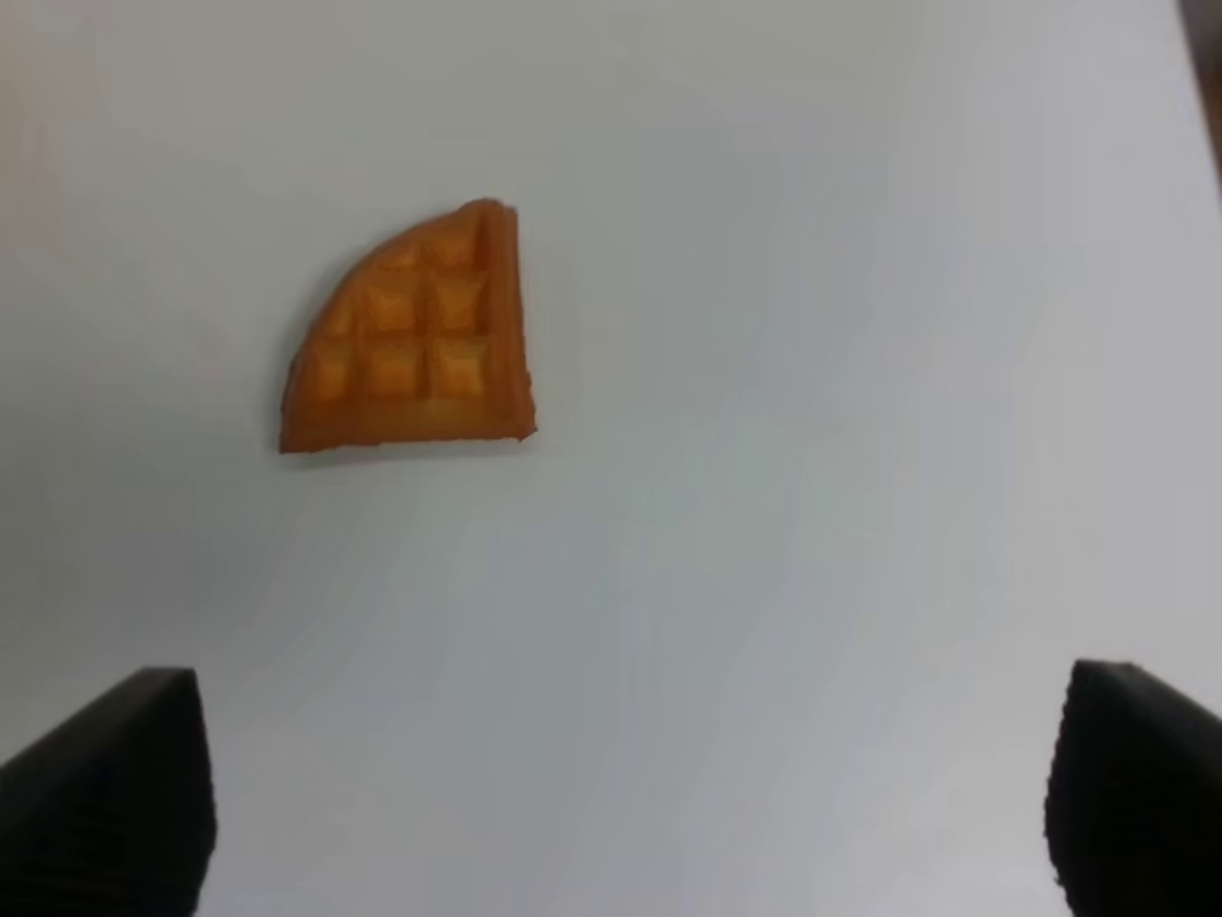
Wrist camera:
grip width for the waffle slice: 6.9cm
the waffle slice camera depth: 38.3cm
